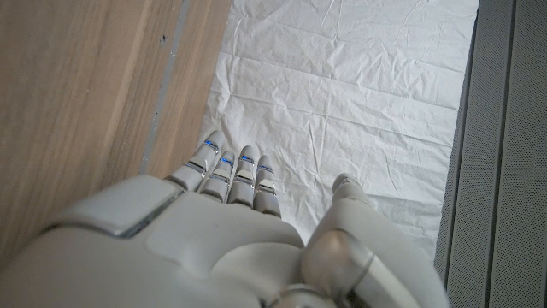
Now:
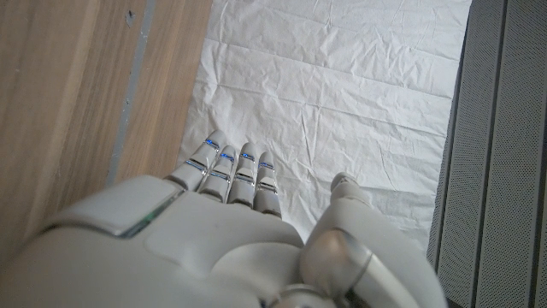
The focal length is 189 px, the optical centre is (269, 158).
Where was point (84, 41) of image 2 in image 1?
[130, 63]
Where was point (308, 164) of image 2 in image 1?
[315, 171]
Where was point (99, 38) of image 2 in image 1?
[141, 60]
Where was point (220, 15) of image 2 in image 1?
[234, 31]
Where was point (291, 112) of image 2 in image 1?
[299, 121]
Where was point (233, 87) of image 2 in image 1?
[245, 97]
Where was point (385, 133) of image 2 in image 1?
[391, 142]
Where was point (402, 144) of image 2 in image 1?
[407, 153]
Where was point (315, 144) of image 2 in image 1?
[322, 151]
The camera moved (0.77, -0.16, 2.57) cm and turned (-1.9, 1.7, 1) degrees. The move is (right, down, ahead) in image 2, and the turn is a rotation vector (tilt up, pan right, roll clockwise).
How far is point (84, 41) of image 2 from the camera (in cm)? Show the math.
In image 1: (130, 63)
Lens distortion: small, but non-square pixels can throw off triangulation
Estimated depth ≈ 16.0 cm
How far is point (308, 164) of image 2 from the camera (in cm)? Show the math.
In image 1: (315, 171)
Lens distortion: small
Without the rotation = (315, 171) rotated by (1.9, -1.7, -1) degrees = (309, 164)
Parallax in x = 309 − 308 = 1 px, too small to triangulate
Estimated depth ≈ 55.2 cm
